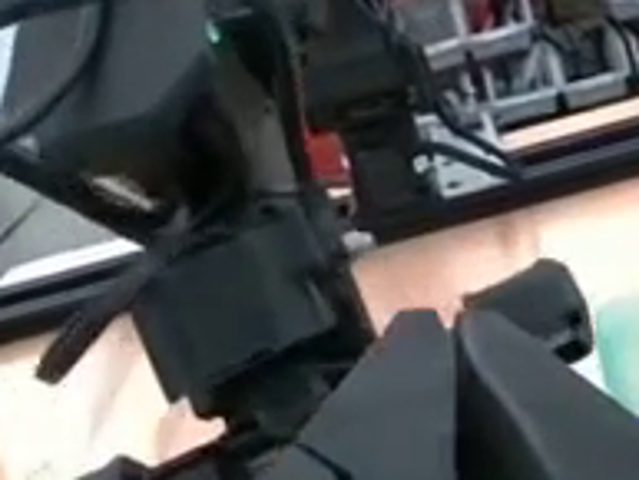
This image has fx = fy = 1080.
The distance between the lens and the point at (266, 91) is 34.1 cm.
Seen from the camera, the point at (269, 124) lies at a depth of 34.3 cm.
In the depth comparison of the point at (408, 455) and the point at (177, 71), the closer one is the point at (408, 455).
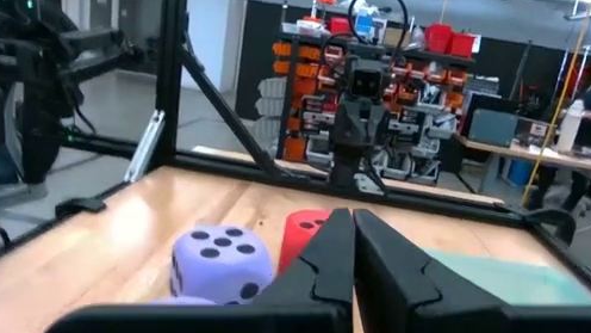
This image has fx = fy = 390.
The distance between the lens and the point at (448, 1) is 451.5 cm.
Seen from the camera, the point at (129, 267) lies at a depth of 43.5 cm.
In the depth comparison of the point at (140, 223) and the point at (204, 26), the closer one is the point at (140, 223).
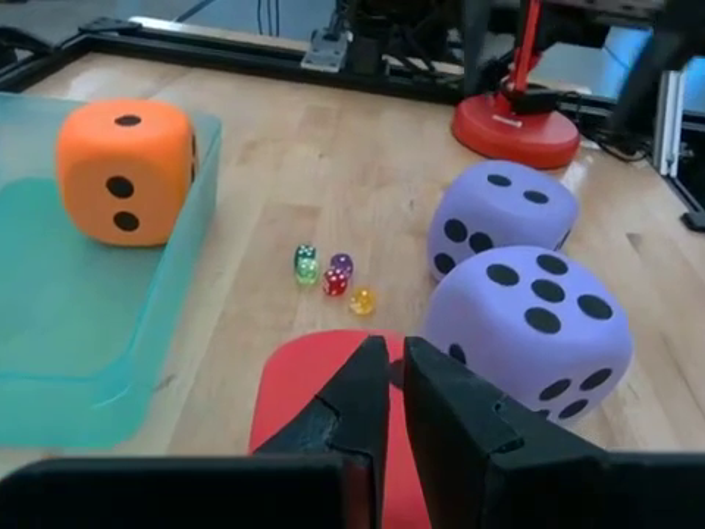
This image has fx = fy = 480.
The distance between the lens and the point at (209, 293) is 32.1 cm.
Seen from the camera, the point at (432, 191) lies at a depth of 45.5 cm.
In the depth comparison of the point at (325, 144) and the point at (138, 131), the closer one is the point at (138, 131).
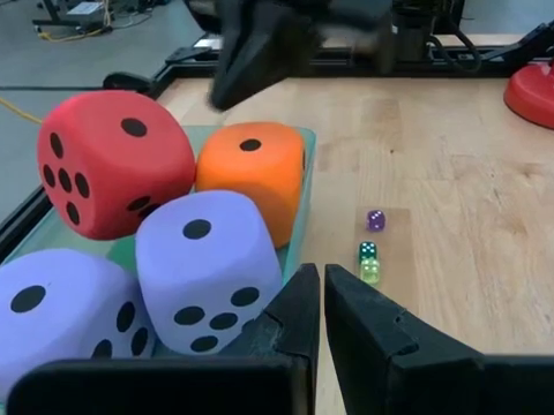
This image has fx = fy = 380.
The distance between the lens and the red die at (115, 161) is 22.9 cm.
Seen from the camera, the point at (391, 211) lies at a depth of 33.5 cm.
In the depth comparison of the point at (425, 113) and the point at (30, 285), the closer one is the point at (30, 285).
